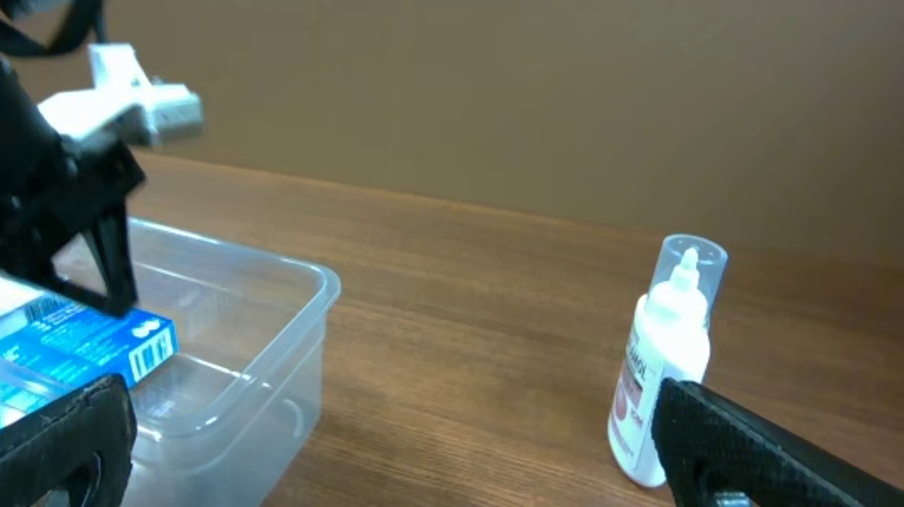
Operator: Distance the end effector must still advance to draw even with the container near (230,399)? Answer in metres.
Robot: 0.093m.
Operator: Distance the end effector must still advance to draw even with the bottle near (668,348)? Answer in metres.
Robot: 0.142m.
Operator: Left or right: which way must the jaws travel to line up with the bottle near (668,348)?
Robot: Right.
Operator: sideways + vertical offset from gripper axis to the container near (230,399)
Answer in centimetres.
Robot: Left: 7.2cm and down: 9.1cm.
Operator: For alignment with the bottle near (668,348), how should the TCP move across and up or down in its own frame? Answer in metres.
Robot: Right: 0.127m and down: 0.104m.
